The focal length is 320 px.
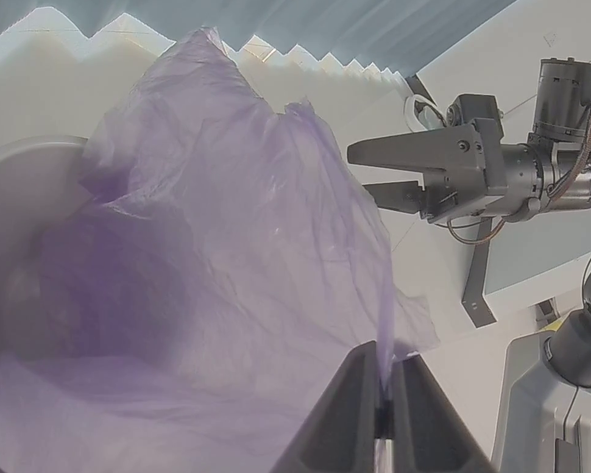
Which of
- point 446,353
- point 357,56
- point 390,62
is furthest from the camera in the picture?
point 390,62

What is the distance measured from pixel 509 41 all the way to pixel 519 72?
198mm

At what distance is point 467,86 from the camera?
5.131 feet

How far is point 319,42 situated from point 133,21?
0.621 m

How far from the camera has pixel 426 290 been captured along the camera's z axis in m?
0.991

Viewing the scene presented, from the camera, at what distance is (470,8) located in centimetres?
108.0

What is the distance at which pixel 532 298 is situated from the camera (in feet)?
3.024

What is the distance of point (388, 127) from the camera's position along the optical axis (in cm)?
130.0

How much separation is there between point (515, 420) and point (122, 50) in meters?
0.898

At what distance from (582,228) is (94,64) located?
152.4 centimetres

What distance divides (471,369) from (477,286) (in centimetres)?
32.1

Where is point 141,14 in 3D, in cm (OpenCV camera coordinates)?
(-36.0, -45.1, 56.5)

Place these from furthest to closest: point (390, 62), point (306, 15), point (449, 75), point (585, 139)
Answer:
point (449, 75), point (390, 62), point (306, 15), point (585, 139)

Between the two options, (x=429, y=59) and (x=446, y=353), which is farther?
(x=429, y=59)

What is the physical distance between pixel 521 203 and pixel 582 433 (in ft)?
0.947

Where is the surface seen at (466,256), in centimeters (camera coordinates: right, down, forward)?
(75.6, 10.9, 128.3)

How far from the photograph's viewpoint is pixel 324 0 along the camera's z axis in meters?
0.748

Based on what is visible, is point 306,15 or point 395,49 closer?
point 306,15

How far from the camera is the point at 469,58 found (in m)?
1.474

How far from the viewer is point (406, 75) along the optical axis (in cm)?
164.8

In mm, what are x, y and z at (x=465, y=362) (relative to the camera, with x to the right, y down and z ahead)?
(572, 467, 982)

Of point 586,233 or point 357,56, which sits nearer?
point 586,233

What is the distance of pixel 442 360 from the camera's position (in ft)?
2.986
